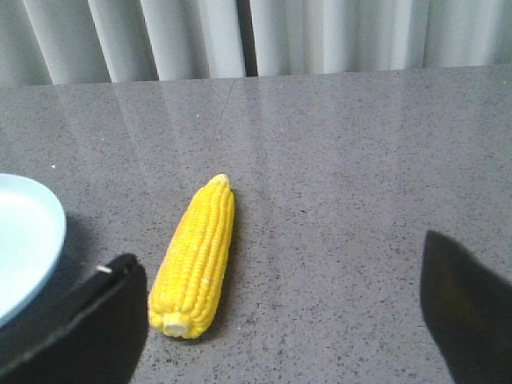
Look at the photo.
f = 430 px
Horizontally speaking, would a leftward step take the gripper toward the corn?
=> Yes
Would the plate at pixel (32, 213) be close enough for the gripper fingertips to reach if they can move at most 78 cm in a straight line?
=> Yes
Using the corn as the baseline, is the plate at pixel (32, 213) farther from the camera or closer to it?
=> Farther
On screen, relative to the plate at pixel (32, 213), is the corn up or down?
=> Down
